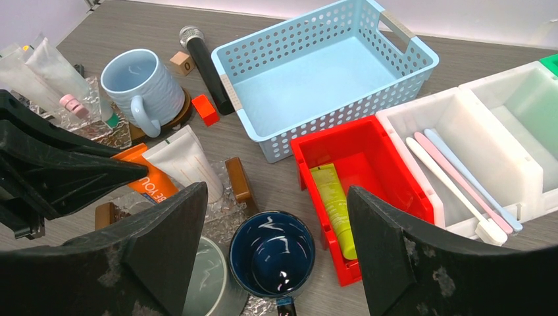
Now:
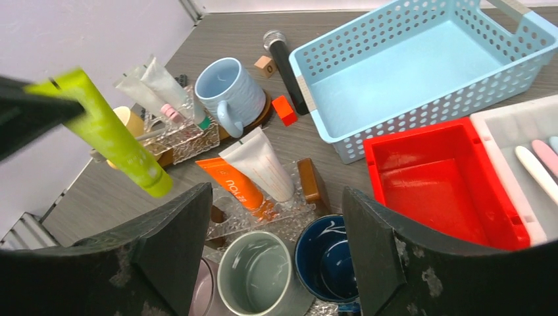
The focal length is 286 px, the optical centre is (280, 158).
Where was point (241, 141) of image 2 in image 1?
[167, 141]
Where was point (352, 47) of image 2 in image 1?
[272, 51]
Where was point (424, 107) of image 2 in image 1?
[341, 110]
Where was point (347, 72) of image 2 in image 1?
[268, 75]
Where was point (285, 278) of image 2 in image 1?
[218, 282]
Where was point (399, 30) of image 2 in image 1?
[314, 40]
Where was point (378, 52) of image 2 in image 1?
[296, 58]
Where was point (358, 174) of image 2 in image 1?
[283, 172]
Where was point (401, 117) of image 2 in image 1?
[322, 118]
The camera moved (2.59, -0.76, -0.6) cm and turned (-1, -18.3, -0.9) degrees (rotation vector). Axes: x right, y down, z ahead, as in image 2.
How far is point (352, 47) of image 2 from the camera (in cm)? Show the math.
Match in image 1: (272, 51)
Lens distortion: small
Without the rotation = (272, 51) rotated by (1, 18.3, 0.9) degrees = (368, 41)
Parallax in x = 368 - 352 = 16 px
Pixels from centre = 368 - 280 = 88 px
Depth = (focal length * move right - pixels from centre * move ahead) / parallax = (286 * 2.59 - 88 * (-0.6)) / 16 = (740.74 - (-52.8)) / 16 = 793.54 / 16 = 49.6 cm
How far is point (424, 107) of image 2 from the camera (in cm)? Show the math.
Match in image 1: (341, 110)
Lens distortion: small
Without the rotation = (341, 110) rotated by (1, 18.3, 0.9) degrees = (449, 100)
Parallax in x = 449 - 424 = 25 px
Pixels from centre = 449 - 280 = 169 px
Depth = (focal length * move right - pixels from centre * move ahead) / parallax = (286 * 2.59 - 169 * (-0.6)) / 25 = (740.74 - (-101.4)) / 25 = 842.14 / 25 = 33.7 cm
